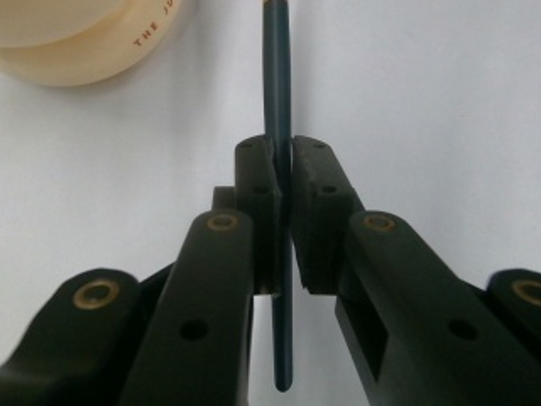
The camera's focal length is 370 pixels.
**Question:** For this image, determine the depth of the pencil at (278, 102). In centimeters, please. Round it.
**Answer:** The pencil at (278, 102) sits about 10 centimeters away.

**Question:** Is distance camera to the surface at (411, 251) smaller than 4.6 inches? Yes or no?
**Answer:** Yes.

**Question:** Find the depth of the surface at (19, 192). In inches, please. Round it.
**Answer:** The surface at (19, 192) sits about 6 inches away.

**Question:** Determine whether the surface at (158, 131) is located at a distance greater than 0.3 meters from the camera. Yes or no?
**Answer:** No.

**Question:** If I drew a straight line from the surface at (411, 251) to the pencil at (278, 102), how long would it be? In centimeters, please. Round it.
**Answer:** I get 5 centimeters.

